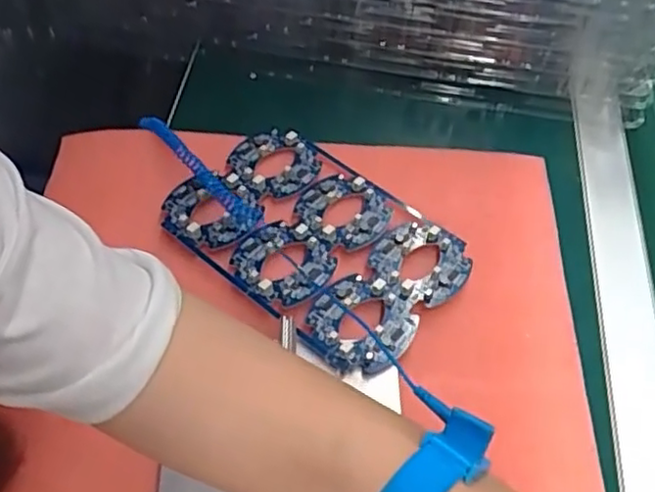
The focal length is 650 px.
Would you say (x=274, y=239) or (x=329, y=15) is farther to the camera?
(x=329, y=15)

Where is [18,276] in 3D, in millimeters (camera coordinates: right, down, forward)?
(-105, 10, 222)

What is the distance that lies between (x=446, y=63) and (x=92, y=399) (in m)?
0.436

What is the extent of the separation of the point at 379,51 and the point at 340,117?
0.244 feet

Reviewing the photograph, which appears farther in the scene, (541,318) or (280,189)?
(280,189)

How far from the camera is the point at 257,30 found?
568mm

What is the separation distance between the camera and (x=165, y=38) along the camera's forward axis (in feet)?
1.929

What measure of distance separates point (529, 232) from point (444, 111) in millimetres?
164

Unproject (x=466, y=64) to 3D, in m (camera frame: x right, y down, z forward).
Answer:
(0.119, -0.156, 0.561)

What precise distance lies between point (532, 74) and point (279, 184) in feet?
0.792

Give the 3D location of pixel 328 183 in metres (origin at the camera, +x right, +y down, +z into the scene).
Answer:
(0.001, -0.047, 0.498)

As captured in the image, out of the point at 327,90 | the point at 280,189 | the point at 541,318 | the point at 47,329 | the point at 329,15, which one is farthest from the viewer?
the point at 327,90

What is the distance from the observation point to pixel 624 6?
492mm

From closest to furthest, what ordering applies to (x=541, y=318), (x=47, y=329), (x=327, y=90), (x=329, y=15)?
(x=47, y=329) → (x=541, y=318) → (x=329, y=15) → (x=327, y=90)

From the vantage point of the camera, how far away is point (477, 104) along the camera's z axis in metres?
0.586

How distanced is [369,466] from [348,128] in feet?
1.366

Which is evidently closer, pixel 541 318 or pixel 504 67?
pixel 541 318

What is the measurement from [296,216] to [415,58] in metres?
0.192

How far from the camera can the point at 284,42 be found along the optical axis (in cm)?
57.3

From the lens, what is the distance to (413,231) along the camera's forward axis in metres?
0.472

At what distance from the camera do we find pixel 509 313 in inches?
17.68

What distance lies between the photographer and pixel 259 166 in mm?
503

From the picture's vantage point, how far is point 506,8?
51.3cm
